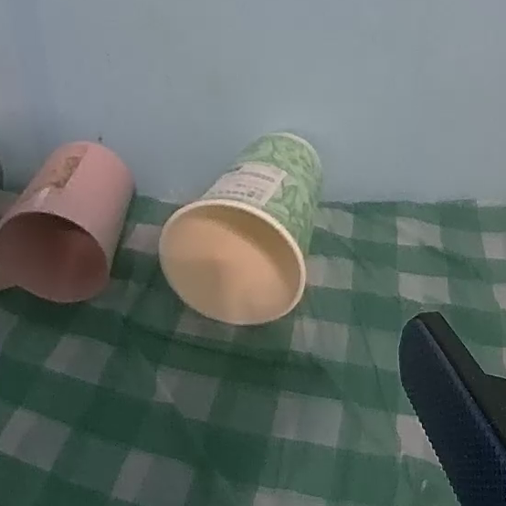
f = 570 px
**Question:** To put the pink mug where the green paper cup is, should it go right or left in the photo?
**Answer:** right

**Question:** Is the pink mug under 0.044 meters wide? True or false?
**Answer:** false

